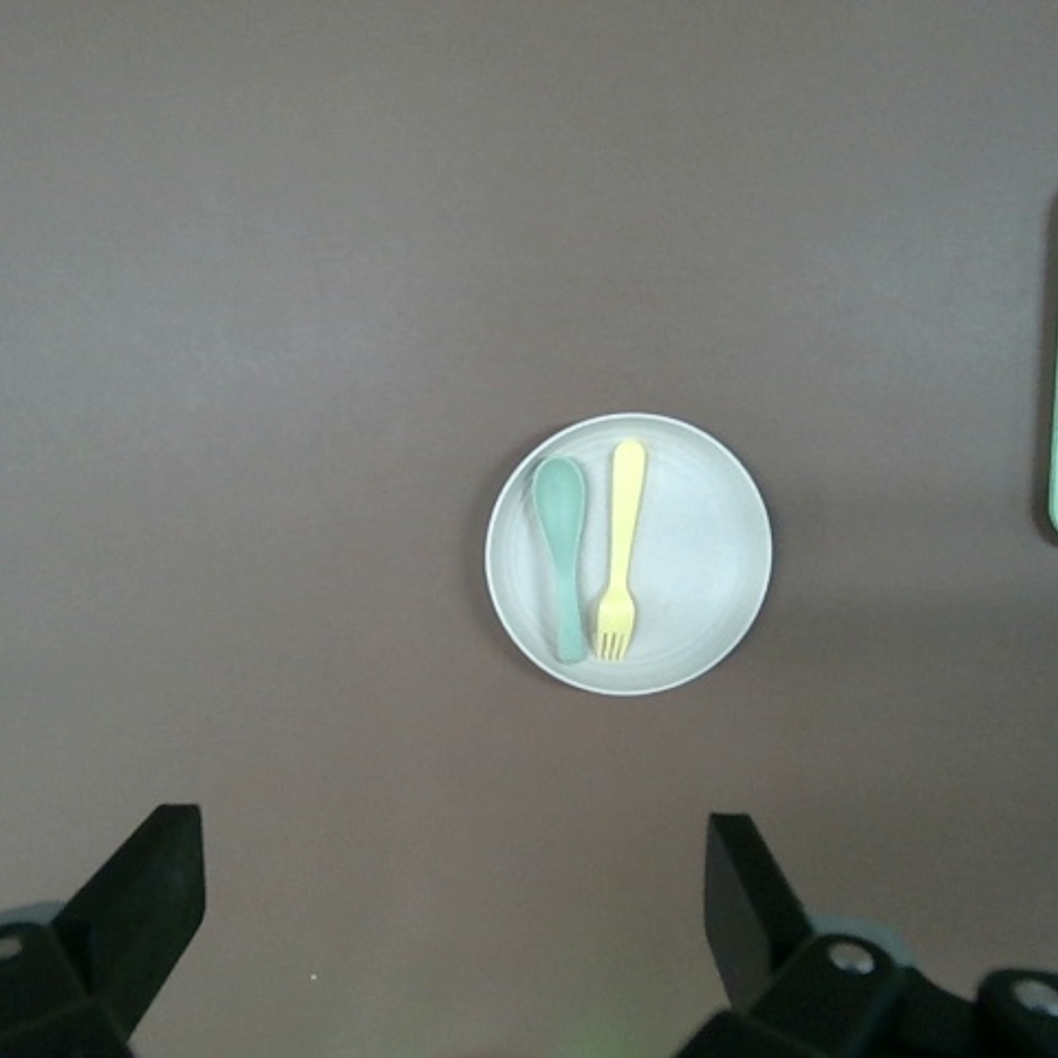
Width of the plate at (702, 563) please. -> 201 mm
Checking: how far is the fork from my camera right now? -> 597 mm
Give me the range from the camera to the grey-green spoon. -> 592 mm
